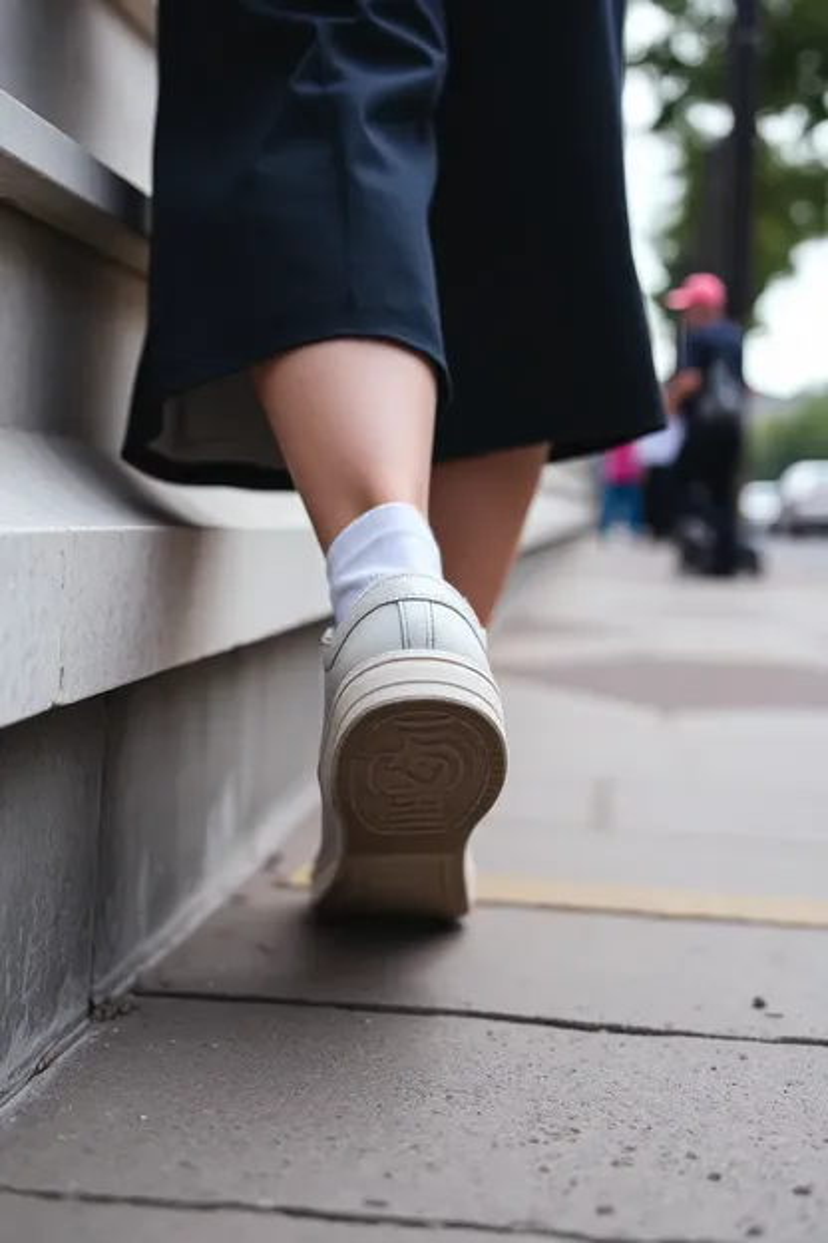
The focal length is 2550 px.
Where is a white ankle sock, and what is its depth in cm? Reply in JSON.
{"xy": [379, 552], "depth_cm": 151.3}
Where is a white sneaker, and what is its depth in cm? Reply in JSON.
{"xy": [405, 751], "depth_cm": 146.1}
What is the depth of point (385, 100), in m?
1.546
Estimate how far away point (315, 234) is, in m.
1.513
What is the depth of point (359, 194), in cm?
151.4
